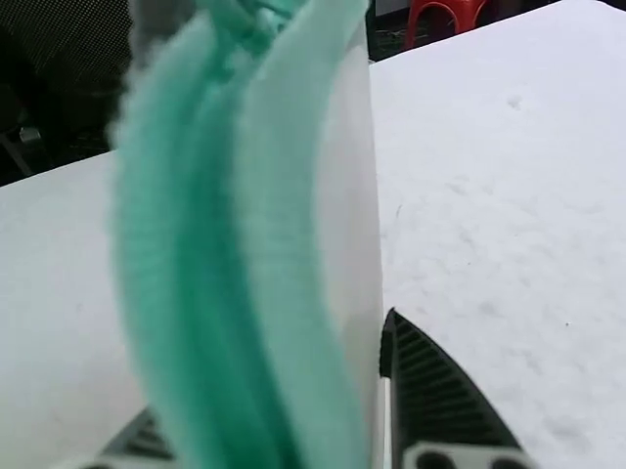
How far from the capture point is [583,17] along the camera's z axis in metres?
0.590

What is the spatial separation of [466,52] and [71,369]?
53.1 cm

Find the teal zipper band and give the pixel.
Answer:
(226, 254)

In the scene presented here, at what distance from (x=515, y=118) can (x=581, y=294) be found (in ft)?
0.701

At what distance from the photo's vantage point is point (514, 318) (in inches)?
10.92

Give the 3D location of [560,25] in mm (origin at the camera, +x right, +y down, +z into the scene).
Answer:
(320, -273, 574)

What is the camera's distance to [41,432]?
25.2cm

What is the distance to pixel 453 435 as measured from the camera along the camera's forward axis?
84 mm

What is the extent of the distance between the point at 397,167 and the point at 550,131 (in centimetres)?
15.0

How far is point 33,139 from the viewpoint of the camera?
2.308 feet

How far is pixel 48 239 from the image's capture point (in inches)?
14.30

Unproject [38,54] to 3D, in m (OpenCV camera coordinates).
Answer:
(-0.396, -0.262, 0.635)

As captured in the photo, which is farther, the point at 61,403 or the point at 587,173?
the point at 587,173

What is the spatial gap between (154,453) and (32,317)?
28.6cm

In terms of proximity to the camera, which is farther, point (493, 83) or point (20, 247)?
point (493, 83)

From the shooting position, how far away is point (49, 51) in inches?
24.91

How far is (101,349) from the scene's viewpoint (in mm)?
288

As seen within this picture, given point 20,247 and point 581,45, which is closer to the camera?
point 20,247
